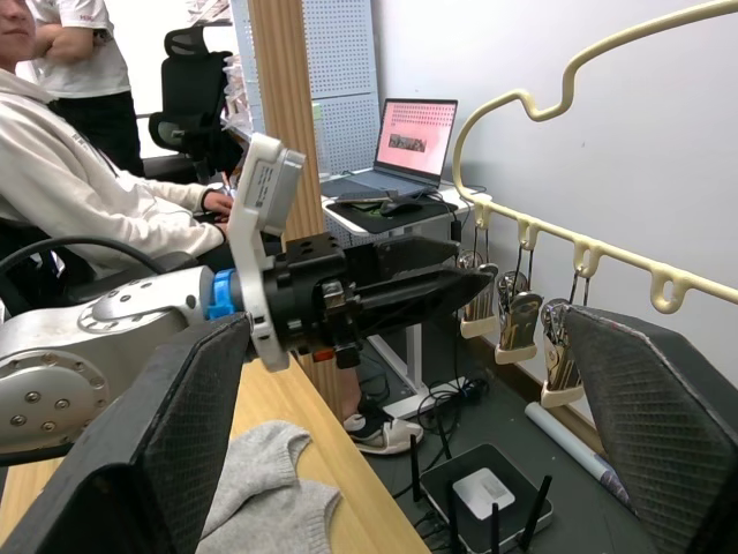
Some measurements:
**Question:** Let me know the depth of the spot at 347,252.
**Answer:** 240 millimetres.

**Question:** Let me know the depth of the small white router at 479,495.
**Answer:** 1029 millimetres.

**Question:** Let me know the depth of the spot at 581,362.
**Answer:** 100 millimetres.

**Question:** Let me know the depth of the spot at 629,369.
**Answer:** 80 millimetres.

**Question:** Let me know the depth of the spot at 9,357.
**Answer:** 187 millimetres.

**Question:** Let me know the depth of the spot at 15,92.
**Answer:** 873 millimetres.

